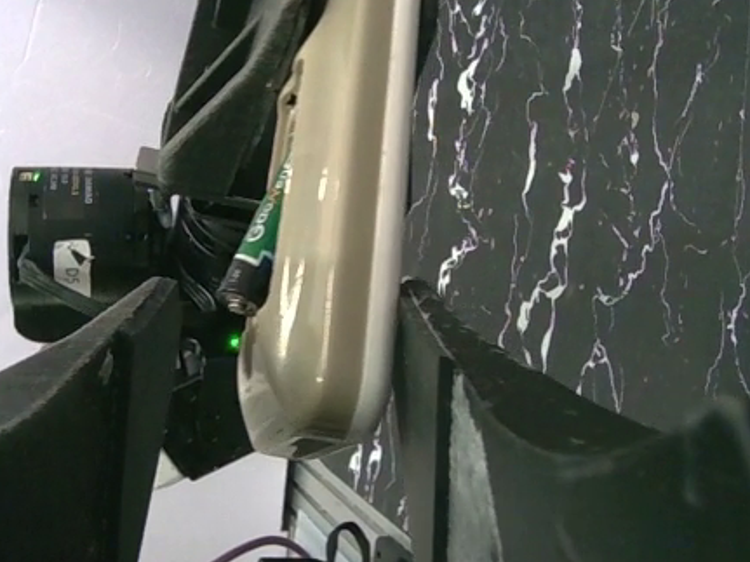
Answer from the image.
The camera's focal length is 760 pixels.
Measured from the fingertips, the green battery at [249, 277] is 0.008 meters away.
